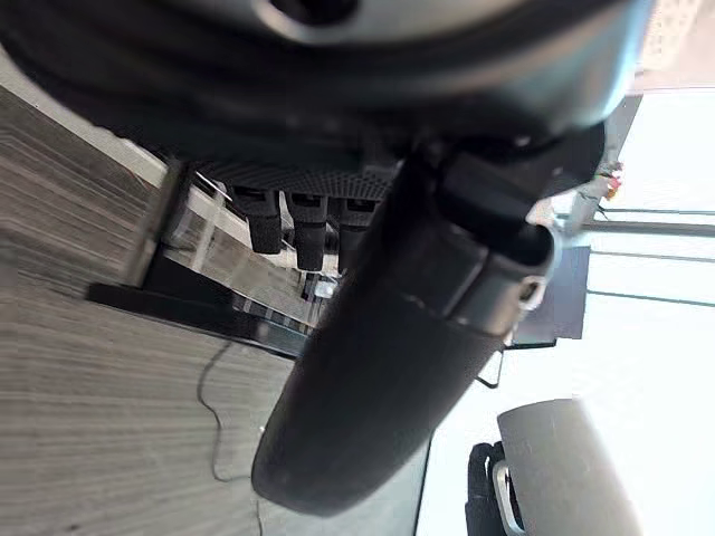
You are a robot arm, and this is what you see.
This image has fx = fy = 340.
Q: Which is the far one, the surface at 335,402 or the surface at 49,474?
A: the surface at 49,474
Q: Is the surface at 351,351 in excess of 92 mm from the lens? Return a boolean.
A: false
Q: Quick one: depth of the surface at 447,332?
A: about 55 mm
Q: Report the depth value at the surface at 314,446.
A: about 69 mm
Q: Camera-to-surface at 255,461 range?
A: about 89 mm
